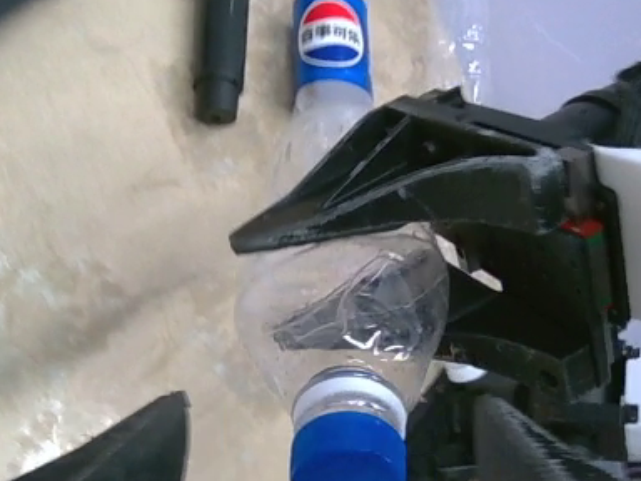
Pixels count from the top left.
> What's the z-distance of the red-white-blue round logo near [329, 35] from the camera?
About 17.9 inches from the camera.
> Estimate the distance from the camera to the black stick microphone near [222, 4].
16.6 inches.
> Where along the depth axis is pixel [578, 169], counting from the camera?
7.2 inches, roughly.
> I want to know how far pixel [516, 10] is from the camera.
26.4 inches from the camera.
> What's the camera depth reading for pixel [391, 194]?
That's 8.2 inches.
> How far off is pixel [419, 55] from whoever took this picture?
25.2 inches.
